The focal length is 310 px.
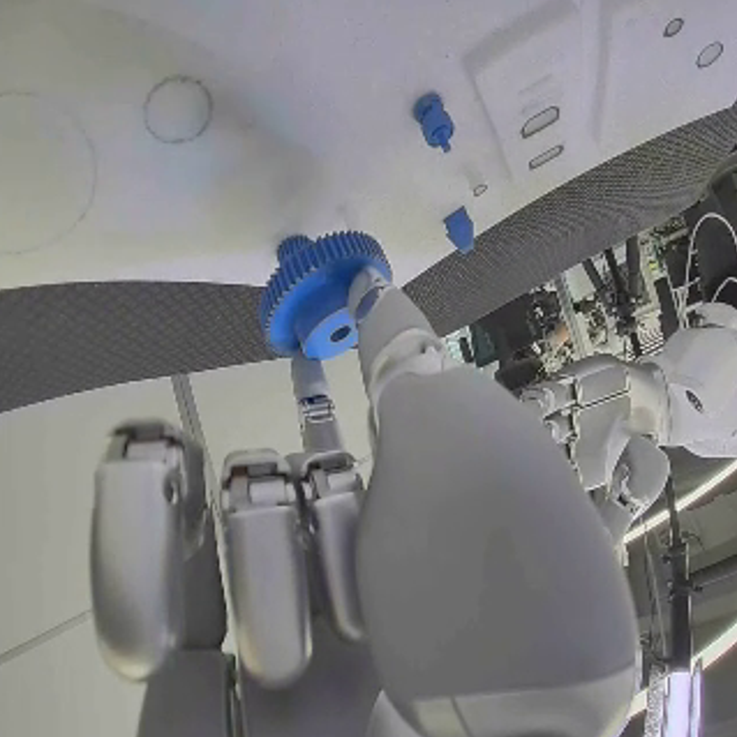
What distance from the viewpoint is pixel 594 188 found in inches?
9.89

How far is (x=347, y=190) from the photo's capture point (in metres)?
0.165

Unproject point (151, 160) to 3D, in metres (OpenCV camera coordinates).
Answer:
(-0.082, -0.064, 0.095)

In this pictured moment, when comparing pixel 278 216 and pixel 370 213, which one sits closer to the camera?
pixel 278 216

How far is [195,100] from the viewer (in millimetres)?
85

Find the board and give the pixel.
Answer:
(204, 1)

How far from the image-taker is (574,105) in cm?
13.3

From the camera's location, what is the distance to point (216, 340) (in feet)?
0.879

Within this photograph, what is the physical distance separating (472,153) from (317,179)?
9.2cm

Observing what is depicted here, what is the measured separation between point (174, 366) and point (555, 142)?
1.120ft

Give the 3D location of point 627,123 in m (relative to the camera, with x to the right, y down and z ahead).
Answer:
(0.176, -0.147, 0.151)

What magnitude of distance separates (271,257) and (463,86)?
0.134 m

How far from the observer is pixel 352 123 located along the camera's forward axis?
0.407 ft

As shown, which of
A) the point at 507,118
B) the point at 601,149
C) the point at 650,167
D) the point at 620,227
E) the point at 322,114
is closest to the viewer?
the point at 322,114

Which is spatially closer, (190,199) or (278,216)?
(190,199)

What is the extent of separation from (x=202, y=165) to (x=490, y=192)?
7.59 inches

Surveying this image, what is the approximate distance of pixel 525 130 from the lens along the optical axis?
0.148m

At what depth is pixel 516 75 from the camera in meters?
0.111
